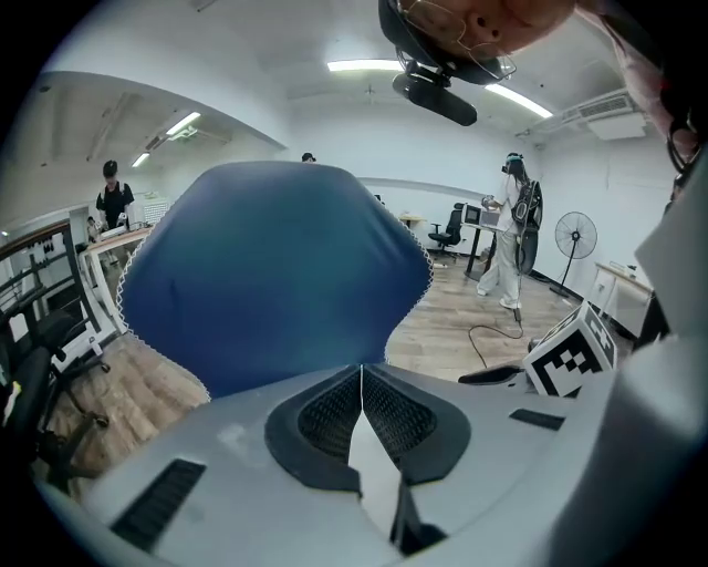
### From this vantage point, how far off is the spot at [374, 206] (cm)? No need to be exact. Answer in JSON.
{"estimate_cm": 27}

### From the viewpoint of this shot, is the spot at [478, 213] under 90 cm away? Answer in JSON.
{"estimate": false}

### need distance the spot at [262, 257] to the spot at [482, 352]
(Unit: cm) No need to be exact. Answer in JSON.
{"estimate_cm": 123}

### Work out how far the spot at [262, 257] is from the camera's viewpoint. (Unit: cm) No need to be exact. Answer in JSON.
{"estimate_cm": 20}

